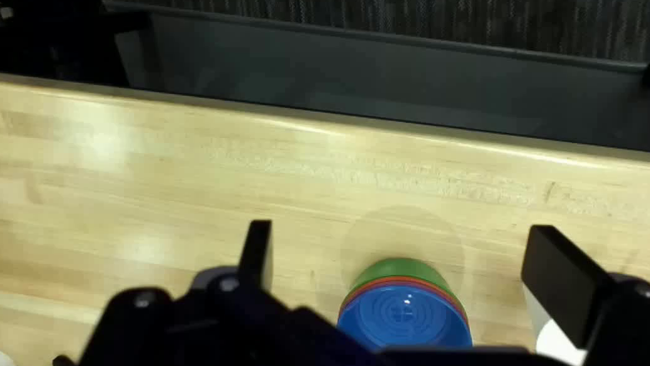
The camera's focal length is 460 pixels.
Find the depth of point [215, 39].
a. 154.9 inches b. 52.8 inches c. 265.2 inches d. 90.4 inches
b.
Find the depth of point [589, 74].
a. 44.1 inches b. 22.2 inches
a.
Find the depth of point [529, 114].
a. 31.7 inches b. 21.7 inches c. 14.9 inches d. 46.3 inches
d.
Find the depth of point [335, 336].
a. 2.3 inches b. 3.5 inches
b.
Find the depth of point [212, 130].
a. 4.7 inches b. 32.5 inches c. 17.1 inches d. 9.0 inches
c.
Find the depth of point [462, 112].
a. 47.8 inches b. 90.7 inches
a.
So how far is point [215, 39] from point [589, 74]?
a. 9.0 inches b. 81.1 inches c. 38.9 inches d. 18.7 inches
c.
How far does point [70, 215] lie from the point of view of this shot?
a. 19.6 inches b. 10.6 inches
a.
